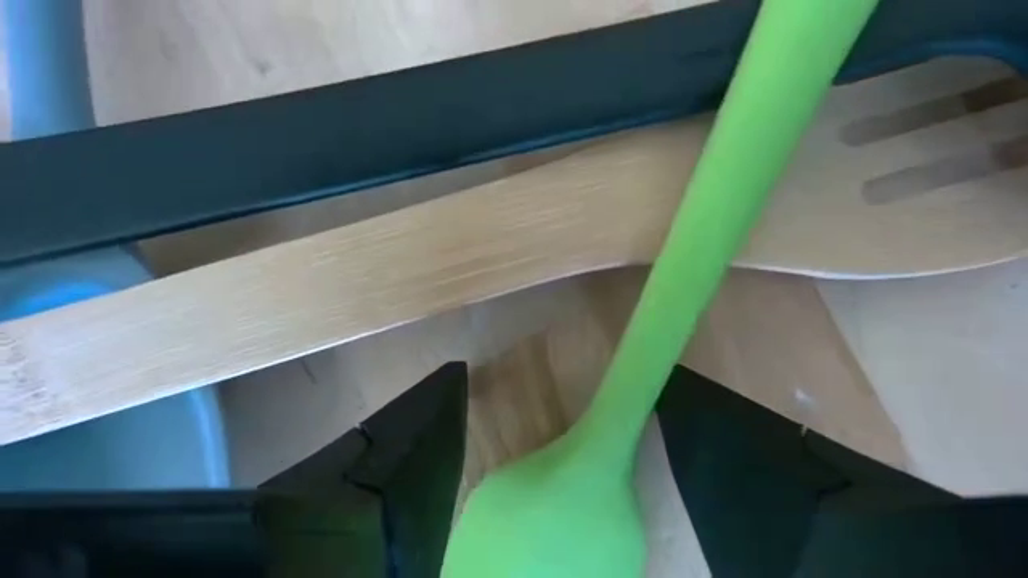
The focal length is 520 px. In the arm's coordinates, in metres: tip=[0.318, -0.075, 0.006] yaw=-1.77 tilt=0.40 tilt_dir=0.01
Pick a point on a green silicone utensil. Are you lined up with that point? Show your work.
Green silicone utensil: pixel (548, 524)
Where the gripper would land: (566, 384)
Offset right in the picture ≈ -0.003 m
Offset up in the picture ≈ -0.024 m
Picture right, in the arm's axes = (cos(yaw), sin(yaw)) = (cos(-1.77), sin(-1.77)) = (-0.198, -0.980)
Picture up, in the arm's axes = (-sin(yaw), cos(yaw)) = (0.980, -0.198)
Move = offset right · picture right + offset up · picture up = -0.003 · (-0.198, -0.980) + (-0.024) · (0.980, -0.198) = (-0.023, 0.008) m
New position = tip + move = (0.318, -0.075) + (-0.023, 0.008) = (0.295, -0.067) m
Distance to move = √((-0.023)² + 0.008²) = 0.024 m
Lined up (within 0.02 m)? 0.024 ≥ 0.02, so no
